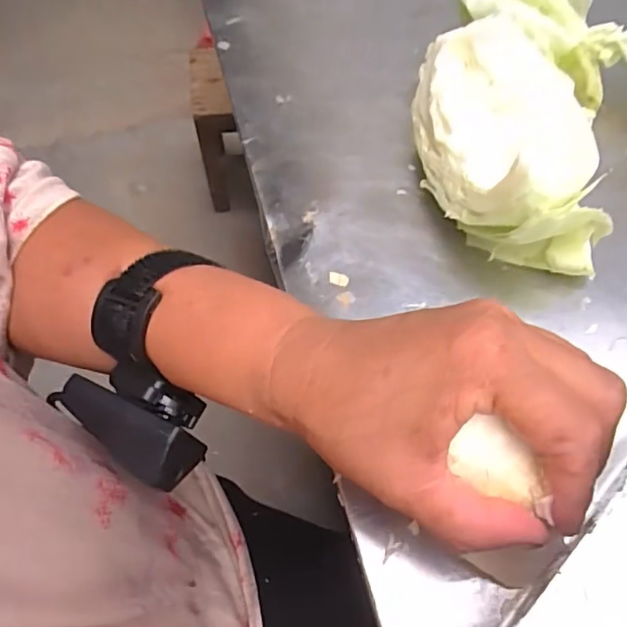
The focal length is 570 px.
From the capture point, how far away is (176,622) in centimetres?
29.6

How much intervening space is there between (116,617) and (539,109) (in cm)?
34.6

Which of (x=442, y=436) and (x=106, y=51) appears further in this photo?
(x=106, y=51)

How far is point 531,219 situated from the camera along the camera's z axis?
0.273m

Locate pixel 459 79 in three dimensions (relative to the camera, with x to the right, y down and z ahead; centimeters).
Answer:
(8.1, -12.5, 33.4)

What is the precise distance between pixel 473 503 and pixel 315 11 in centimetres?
37.3

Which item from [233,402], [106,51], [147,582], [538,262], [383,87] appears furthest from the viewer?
[106,51]

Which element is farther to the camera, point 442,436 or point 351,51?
point 351,51

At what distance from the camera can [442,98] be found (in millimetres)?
330

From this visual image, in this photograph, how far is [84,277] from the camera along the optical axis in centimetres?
27.5

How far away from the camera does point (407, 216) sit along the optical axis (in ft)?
1.109

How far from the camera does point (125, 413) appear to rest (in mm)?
264

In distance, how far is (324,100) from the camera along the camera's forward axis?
1.260ft

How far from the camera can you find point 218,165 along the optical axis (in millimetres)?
1296

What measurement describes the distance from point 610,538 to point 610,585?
0.020 meters

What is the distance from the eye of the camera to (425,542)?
24.3 cm

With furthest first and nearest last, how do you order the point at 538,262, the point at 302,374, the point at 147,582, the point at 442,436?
1. the point at 538,262
2. the point at 147,582
3. the point at 302,374
4. the point at 442,436

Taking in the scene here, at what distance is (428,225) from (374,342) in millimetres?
145

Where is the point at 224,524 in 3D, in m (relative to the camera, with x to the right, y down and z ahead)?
(-0.073, 0.175, 0.454)

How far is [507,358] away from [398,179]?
0.634 ft

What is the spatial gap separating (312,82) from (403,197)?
4.34 inches

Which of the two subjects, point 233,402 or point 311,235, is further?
point 311,235

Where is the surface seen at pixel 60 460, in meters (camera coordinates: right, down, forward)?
(-0.116, 0.068, 0.260)
